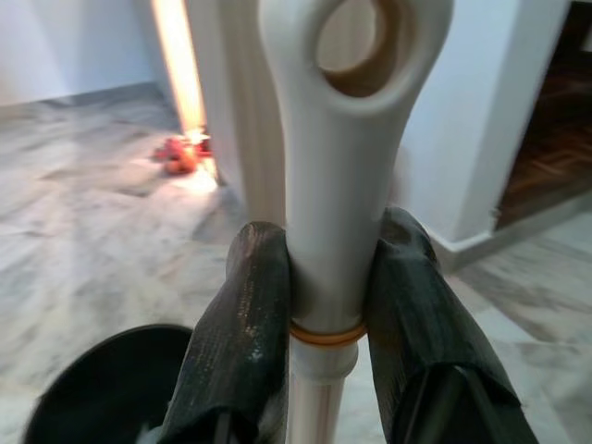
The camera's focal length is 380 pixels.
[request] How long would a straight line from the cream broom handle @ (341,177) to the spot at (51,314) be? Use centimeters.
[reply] I get 121.8 cm.
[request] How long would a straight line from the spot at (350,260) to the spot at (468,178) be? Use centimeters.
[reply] I get 94.5 cm.
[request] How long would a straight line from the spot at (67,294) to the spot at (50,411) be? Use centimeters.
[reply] I get 64.4 cm.
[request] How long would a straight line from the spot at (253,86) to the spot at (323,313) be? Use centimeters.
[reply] I get 100.3 cm.
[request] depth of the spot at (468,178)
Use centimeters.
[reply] Looks like 92.4 cm.
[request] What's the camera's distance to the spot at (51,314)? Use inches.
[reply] I'd estimate 40.7 in.
